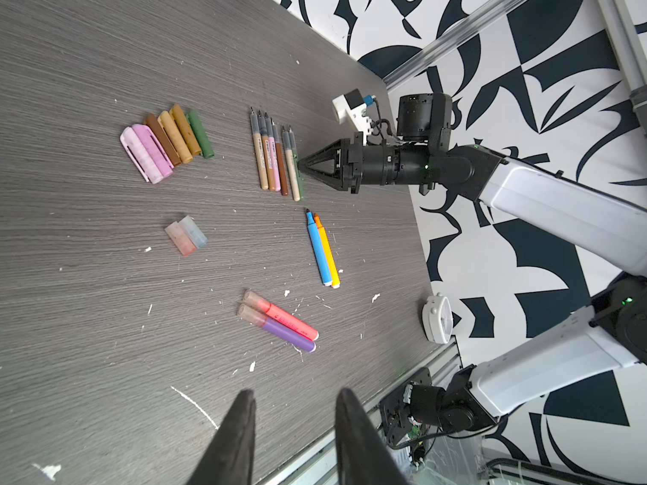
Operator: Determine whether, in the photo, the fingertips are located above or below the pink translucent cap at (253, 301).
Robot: Below
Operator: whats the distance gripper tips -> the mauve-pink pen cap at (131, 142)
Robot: Roughly 310 millimeters
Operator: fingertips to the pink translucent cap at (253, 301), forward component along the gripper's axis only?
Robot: Roughly 235 millimeters
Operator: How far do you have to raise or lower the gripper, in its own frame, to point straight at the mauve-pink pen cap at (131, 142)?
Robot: Up by 42 millimeters
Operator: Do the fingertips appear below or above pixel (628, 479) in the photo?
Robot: Above
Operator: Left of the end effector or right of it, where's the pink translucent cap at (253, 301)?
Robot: Left
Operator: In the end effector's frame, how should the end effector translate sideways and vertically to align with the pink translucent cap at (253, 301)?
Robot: Left by 47 millimeters, then down by 136 millimeters
